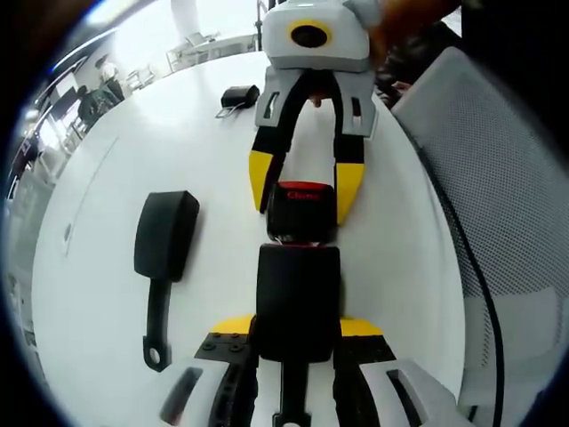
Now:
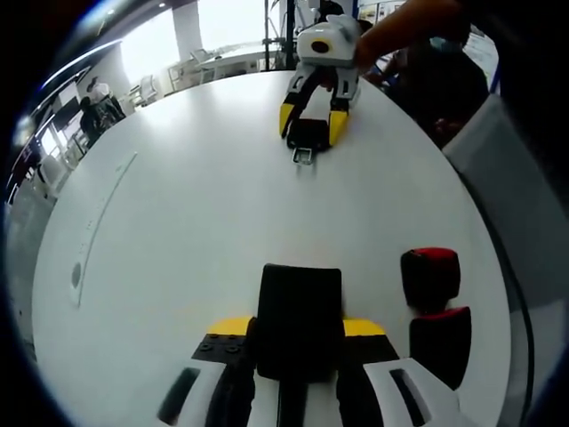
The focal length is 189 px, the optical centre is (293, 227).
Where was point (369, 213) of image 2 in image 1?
hidden
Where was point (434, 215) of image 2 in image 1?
hidden
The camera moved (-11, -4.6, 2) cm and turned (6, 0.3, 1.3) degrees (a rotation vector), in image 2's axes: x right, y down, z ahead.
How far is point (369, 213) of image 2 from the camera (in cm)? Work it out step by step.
In image 1: hidden, so can't triangulate
Estimated depth ≈ 17.3 cm
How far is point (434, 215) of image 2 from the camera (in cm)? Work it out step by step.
In image 1: hidden, so can't triangulate
Estimated depth ≈ 17.1 cm
